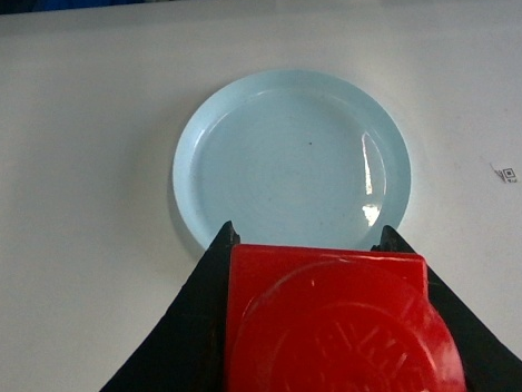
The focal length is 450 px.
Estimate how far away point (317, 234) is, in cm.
33.2
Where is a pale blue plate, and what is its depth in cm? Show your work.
Position in the image: (292, 156)
Edges: (174, 159), (409, 159)
Span in the image = 409 - 174 = 235 px
True span ≈ 18.5 cm
Depth = focal length · true span / span in the image = 450 · 18.5 / 235 = 35.4 cm
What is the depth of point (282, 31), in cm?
44.3
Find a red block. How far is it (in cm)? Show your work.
Position in the image: (336, 324)
Edges: (226, 319), (443, 319)
Span in the image = 443 - 226 = 217 px
True span ≈ 3.1 cm
Depth = focal length · true span / span in the image = 450 · 3.1 / 217 = 6.4 cm
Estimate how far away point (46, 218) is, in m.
0.34
